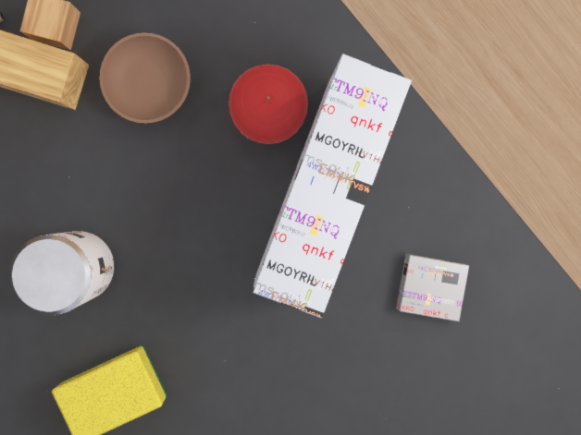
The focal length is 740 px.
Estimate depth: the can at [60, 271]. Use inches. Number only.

26.6

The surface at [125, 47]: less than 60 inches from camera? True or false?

True.

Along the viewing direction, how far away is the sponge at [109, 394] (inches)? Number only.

29.4

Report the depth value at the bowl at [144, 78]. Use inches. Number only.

30.7

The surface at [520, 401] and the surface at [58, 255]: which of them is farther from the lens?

surface at [520, 401]

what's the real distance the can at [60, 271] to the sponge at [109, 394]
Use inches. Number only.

5.9

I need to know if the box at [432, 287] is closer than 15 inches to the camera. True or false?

False.

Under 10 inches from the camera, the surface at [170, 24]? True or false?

False.

